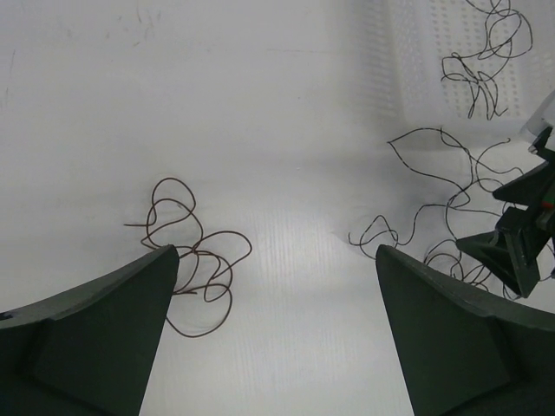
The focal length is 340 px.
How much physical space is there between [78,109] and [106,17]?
0.102 metres

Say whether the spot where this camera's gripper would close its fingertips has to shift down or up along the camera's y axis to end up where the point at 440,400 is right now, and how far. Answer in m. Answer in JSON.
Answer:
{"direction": "down", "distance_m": 0.034}

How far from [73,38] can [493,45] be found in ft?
1.664

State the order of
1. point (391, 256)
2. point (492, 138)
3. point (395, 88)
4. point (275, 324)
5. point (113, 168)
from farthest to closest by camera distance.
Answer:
point (492, 138) → point (395, 88) → point (275, 324) → point (113, 168) → point (391, 256)

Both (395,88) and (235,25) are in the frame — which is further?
(395,88)

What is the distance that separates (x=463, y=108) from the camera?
43.3 cm

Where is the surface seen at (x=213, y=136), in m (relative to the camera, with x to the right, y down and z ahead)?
(-0.071, -0.083, 0.365)

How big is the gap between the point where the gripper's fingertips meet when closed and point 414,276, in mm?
61

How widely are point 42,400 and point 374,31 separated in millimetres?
464

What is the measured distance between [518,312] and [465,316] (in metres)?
0.011

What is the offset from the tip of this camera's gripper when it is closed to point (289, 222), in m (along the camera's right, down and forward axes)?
(0.012, -0.007, 0.228)

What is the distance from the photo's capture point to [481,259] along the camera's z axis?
0.328 metres

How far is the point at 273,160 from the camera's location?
0.378 m

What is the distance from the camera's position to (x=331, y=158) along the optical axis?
1.290 feet

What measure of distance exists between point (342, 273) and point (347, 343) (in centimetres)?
7.9

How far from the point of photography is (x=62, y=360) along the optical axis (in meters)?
0.072

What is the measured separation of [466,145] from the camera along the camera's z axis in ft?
1.428

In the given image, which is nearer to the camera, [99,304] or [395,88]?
[99,304]

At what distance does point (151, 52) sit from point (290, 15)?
6.48 inches

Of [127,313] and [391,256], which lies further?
[391,256]

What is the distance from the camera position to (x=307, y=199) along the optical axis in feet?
1.259

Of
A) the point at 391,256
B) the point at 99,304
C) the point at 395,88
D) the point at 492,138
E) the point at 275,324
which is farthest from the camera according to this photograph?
the point at 492,138

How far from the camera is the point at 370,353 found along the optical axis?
0.389 m

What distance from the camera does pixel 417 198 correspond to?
415 mm

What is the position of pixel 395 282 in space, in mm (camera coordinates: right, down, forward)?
(43, 26, 126)

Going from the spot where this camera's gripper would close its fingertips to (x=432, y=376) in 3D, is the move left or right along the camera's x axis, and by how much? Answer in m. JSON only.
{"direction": "right", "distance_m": 0.045}

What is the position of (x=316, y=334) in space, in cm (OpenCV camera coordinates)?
(4.2, 13.4, 37.6)
